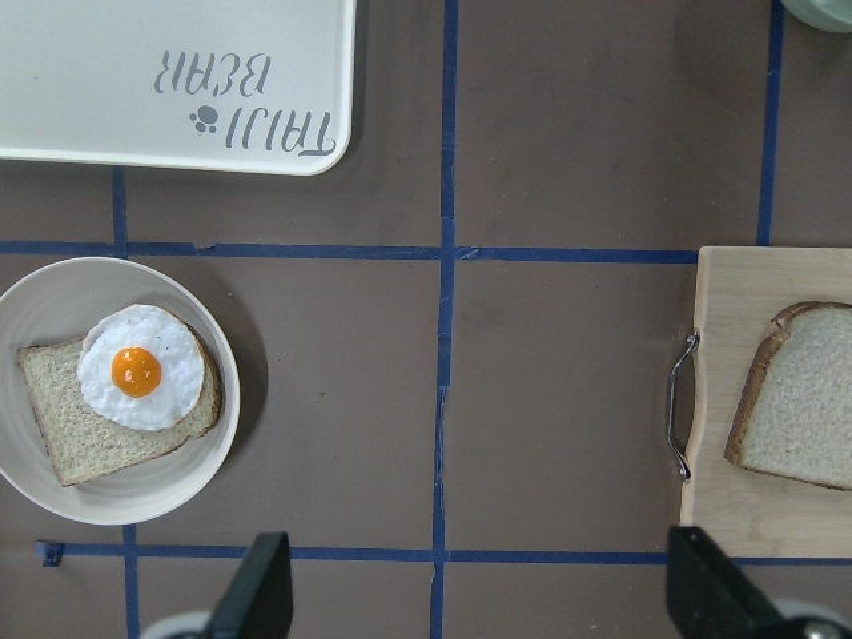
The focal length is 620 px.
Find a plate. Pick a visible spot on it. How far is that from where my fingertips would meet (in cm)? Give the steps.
Where the fingertips would meet: pixel (474, 542), depth ≈ 16.0 cm
Plate: pixel (60, 300), depth ≈ 45.4 cm
Ahead = object depth - fingertip depth = 45.4 - 16.0 = 29.4 cm
Right of the fingertips ≈ -28.2 cm
Down from the fingertips ≈ -7.2 cm
Total distance = √(ahead² + right² + down²) = √(29.4² + (-28.2)² + (-7.2)²) = 41.4 cm
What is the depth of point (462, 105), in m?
0.454
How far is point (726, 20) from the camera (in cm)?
44.8
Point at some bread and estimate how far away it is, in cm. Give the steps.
Position in the image: (791, 431)
Edges: (788, 306), (788, 477)
Size in pixels = 477 - 306 = 171 px
Real size ≈ 12.8 cm
Depth = focal length · real size / size in pixels = 620 · 12.8 / 171 = 46.4 cm
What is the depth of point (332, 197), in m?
0.461
